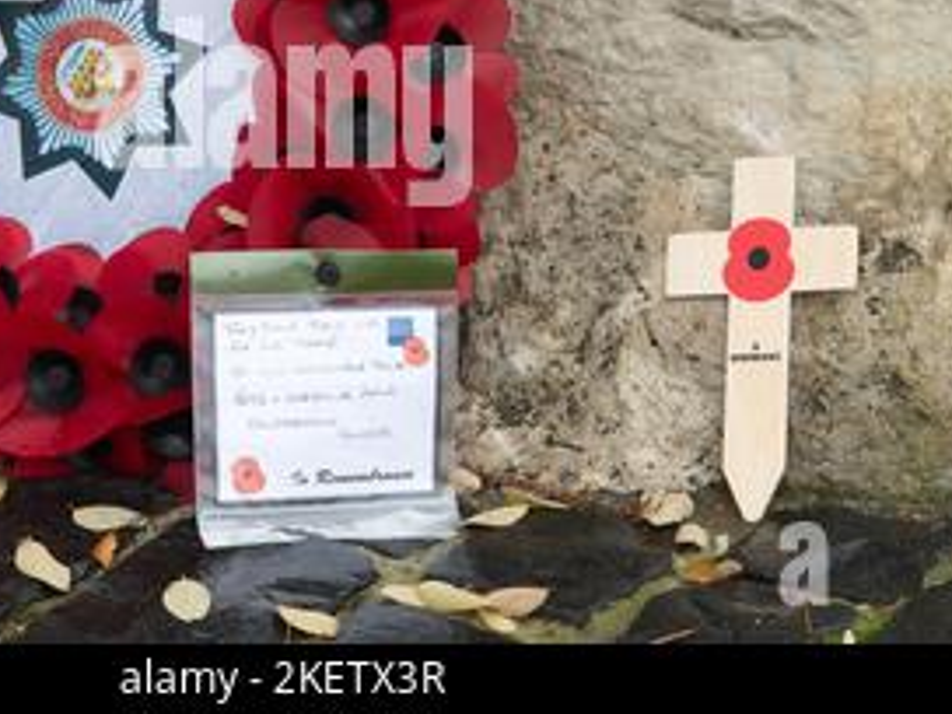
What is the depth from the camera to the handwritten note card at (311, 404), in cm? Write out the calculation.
Edge pixels: (213, 404), (439, 404)
Actual size across the line of sight ≈ 24.7 cm
Size in the image = 439 - 213 = 226 px
Focal length ≈ 2480 px
Distance from the camera = focal length * actual size / size in the image = 2480 * 24.7 / 226 = 271.0 cm
